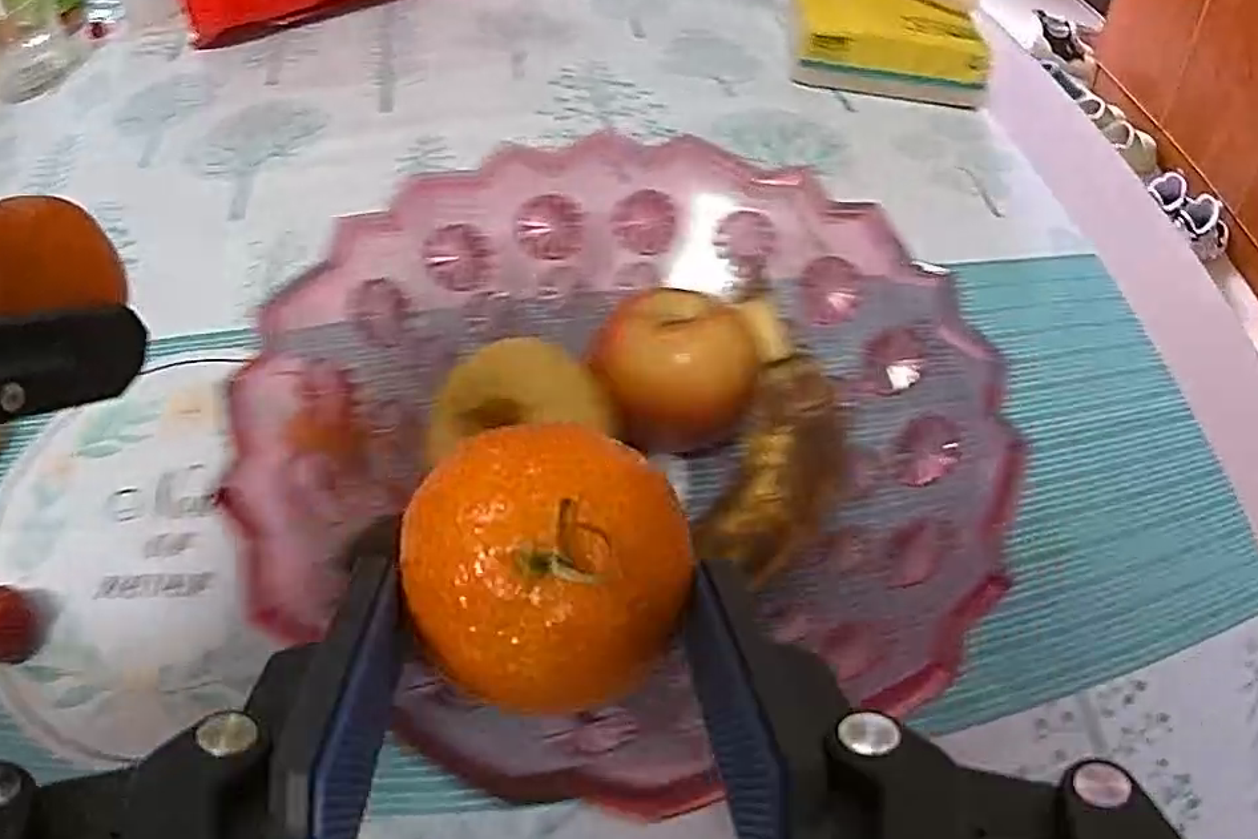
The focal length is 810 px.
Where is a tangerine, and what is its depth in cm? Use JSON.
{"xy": [544, 545], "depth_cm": 10.3}
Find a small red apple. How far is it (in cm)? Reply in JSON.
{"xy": [677, 359], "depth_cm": 28.1}
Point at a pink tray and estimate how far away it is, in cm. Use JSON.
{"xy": [529, 239], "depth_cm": 35.2}
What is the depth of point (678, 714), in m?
0.220
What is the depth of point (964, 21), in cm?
46.4
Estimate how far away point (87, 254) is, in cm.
13.9
